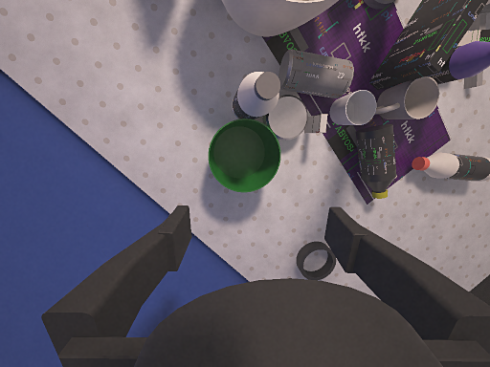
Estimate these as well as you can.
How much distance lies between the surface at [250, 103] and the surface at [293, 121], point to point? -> about 14.6cm
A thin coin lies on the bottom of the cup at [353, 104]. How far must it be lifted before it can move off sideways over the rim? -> about 5.8cm
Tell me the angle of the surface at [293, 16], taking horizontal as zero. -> about 82 deg
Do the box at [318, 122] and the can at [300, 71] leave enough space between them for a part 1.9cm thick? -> yes
